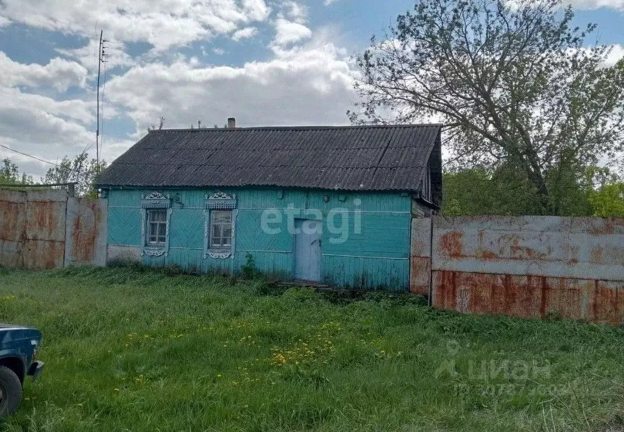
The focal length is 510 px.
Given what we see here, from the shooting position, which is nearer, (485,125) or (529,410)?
(529,410)

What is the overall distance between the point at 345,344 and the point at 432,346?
1440 mm

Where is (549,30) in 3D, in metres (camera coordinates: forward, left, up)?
(15.52, -7.24, 5.64)

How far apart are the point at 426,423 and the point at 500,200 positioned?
11.6m

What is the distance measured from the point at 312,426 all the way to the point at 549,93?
46.5 ft

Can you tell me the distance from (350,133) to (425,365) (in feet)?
31.6

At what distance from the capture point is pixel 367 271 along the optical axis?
12.2 m

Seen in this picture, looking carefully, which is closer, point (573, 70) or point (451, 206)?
point (573, 70)

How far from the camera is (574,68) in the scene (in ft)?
50.9

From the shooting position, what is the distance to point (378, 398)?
5.41m

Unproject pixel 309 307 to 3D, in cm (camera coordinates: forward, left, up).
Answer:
(1039, 4, -186)

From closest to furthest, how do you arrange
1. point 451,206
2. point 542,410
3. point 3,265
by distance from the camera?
point 542,410
point 3,265
point 451,206

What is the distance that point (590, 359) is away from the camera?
22.8ft

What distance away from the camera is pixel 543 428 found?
4457mm

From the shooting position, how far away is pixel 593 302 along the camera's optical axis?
912 cm

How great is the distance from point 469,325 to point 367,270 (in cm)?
360

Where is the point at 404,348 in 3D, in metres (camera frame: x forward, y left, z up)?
(7.28, -1.33, -1.89)

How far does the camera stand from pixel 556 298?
934cm

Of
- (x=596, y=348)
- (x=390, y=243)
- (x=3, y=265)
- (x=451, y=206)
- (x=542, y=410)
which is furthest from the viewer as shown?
(x=451, y=206)

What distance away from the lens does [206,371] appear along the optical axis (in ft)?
20.1

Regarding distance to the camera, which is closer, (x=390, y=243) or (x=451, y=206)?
(x=390, y=243)

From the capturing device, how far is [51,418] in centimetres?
468

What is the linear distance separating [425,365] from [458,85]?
1229 cm
